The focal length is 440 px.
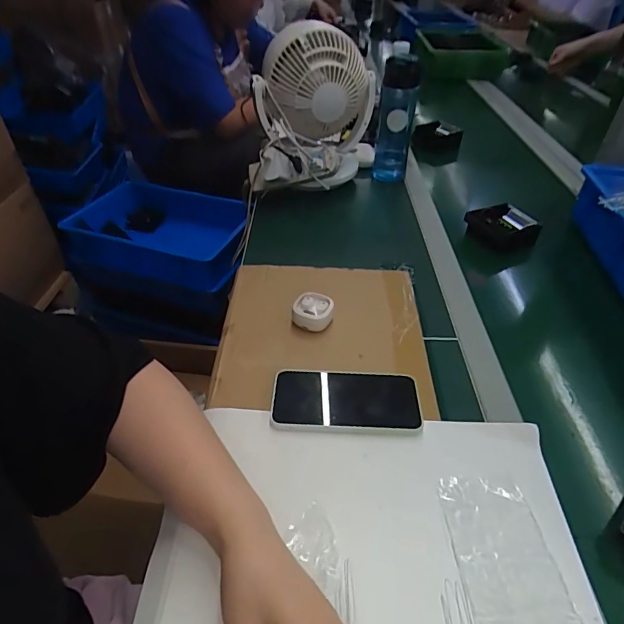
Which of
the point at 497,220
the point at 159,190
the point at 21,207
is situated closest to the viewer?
the point at 497,220

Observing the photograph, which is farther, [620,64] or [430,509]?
[620,64]

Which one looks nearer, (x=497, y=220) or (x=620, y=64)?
(x=497, y=220)

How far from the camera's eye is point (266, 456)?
1.432ft

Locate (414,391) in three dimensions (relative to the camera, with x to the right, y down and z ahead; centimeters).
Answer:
(11.4, 8.8, 48.8)

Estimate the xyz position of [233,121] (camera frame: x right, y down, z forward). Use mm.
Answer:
(-244, -590, 1361)

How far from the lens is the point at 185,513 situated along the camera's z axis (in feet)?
1.135

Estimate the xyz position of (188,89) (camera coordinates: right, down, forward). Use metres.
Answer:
(-0.380, -0.686, 1.353)

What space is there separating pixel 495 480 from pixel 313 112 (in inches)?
28.56

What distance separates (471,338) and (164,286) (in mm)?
752

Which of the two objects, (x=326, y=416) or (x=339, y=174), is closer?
(x=326, y=416)

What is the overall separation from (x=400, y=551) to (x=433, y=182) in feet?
3.721

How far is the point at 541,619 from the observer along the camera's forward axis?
338 millimetres

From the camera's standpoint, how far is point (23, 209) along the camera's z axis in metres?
1.747

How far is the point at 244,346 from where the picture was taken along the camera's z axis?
1.811 feet

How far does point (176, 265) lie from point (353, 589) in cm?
80.7

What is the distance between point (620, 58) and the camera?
1.815m

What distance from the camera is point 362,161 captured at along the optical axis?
101.4cm

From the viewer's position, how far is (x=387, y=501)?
40.3cm

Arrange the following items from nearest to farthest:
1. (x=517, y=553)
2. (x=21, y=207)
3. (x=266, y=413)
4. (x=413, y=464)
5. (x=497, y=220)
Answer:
1. (x=517, y=553)
2. (x=413, y=464)
3. (x=266, y=413)
4. (x=497, y=220)
5. (x=21, y=207)

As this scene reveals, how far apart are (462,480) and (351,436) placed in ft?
0.366

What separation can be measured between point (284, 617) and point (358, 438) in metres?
0.194

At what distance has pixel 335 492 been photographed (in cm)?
40.9
